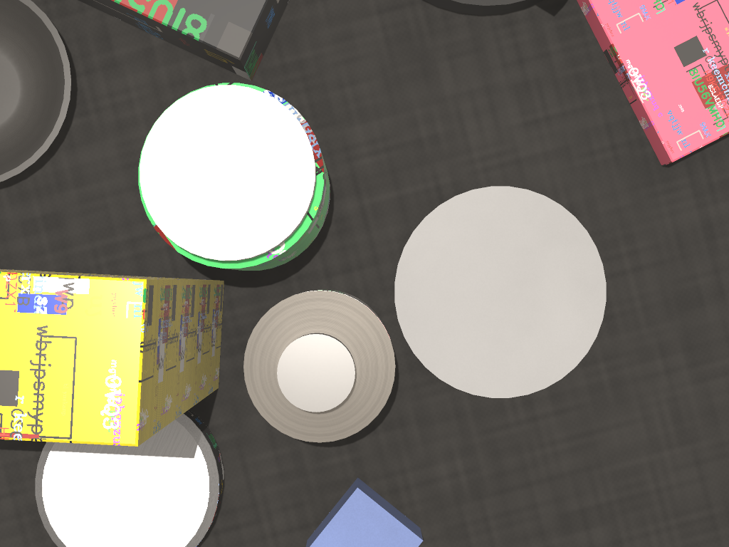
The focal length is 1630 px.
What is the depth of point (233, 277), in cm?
78.5
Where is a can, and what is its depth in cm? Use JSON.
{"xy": [132, 489], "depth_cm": 74.9}
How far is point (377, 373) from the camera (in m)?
0.662
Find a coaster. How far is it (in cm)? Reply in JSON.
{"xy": [500, 292], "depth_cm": 78.1}
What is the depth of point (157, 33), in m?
0.766
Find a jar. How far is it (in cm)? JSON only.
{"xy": [234, 178], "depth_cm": 63.8}
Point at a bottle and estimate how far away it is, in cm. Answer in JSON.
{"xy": [320, 365], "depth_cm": 62.6}
